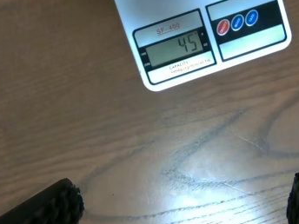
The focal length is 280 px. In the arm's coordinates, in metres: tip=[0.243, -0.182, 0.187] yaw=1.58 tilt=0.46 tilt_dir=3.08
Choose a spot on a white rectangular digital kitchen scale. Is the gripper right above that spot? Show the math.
White rectangular digital kitchen scale: pixel (249, 49)
Spot straight below the gripper: (179, 130)
Offset right in the picture ≈ 0.067 m
Offset up in the picture ≈ 0.081 m
Picture right, in the arm's axes = (cos(yaw), sin(yaw)) = (cos(1.58), sin(1.58)) = (-0.009, 1.000)
Picture up, in the arm's axes = (-sin(yaw), cos(yaw)) = (-1.000, -0.009)
Move = offset right * picture right + offset up * picture up = 0.067 * (-0.009, 1.000) + 0.081 * (-1.000, -0.009) = (-0.082, 0.066) m
Goal = tip + move = (0.243, -0.182) + (-0.082, 0.066) = (0.161, -0.116) m
Length of the move = sqrt((-0.082)^2 + 0.066^2) = 0.105 m
Lined up (within 0.02 m)? 0.105 >= 0.02, so no
